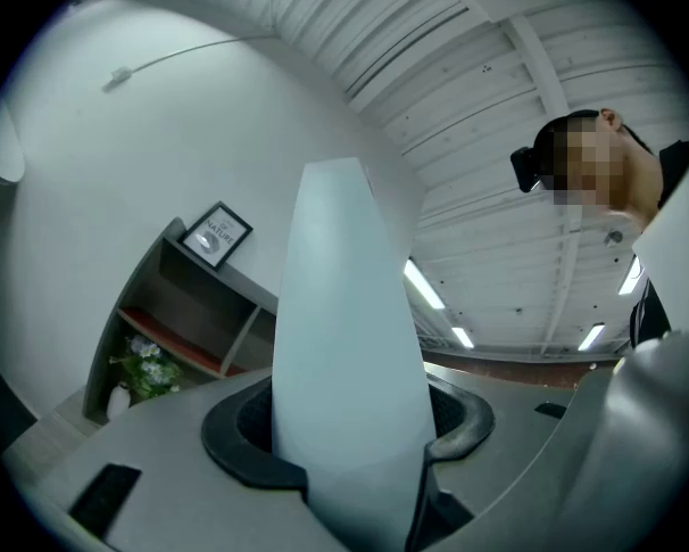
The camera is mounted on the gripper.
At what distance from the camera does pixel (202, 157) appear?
18.1 inches
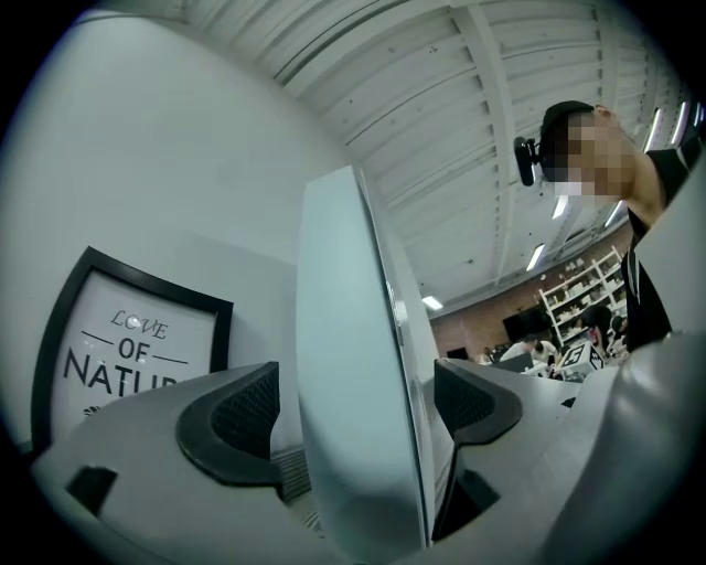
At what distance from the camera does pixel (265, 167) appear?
11.0 inches
